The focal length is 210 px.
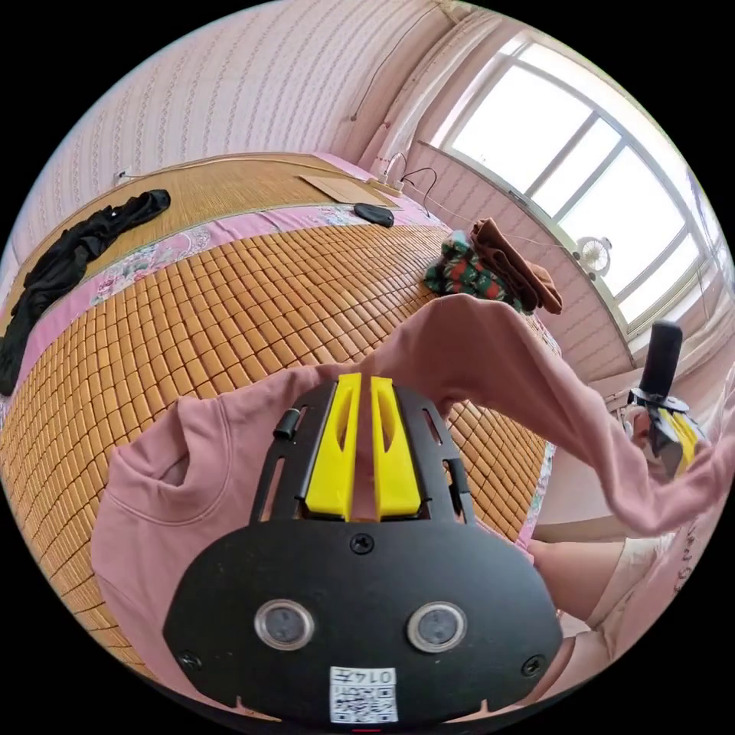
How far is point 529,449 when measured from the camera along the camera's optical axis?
41.8 cm

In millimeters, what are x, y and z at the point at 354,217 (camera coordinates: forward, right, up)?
(592, -49, 513)

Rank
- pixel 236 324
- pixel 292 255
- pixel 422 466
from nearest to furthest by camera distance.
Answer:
pixel 422 466
pixel 236 324
pixel 292 255

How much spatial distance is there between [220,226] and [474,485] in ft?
2.52

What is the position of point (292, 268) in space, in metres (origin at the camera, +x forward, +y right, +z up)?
(0.381, -0.151, 0.212)

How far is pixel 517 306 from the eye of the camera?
0.44 meters

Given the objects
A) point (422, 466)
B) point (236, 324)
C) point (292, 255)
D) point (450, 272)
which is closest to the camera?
point (422, 466)

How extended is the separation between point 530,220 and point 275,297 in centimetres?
169.1

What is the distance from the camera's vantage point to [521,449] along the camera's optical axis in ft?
1.33

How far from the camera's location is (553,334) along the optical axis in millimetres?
1244

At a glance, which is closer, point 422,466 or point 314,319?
point 422,466

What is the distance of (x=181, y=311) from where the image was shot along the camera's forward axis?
0.26 metres

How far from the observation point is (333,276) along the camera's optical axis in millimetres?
414

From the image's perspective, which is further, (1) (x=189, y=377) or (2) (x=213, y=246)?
(2) (x=213, y=246)

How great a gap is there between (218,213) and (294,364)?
511mm

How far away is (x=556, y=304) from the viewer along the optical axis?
0.40 metres

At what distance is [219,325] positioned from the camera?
0.902 feet

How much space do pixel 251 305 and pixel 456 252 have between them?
0.45 m

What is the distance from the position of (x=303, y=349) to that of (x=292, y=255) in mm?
241

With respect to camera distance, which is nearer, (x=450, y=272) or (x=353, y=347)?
(x=353, y=347)

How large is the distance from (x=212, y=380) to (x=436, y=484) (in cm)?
28.8

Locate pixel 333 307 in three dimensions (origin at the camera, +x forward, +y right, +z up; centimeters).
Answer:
(37.2, -6.4, 12.3)

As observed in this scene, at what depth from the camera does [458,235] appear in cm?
44.2
